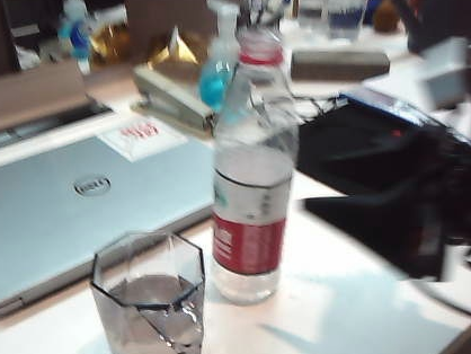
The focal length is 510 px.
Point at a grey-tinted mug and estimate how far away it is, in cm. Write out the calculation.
Pixel: (152, 317)
Edges: (101, 318), (203, 321)
Span in the image = sqrt((203 - 101)^2 + (321 - 318)^2) = 102 px
True span: about 6.9 cm
Distance from the camera = focal length * true span / span in the image = 510 * 6.9 / 102 = 34.5 cm
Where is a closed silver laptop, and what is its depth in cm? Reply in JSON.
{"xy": [61, 205], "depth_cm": 54.5}
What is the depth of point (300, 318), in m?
0.444
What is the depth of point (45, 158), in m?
0.625
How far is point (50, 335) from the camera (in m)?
0.432
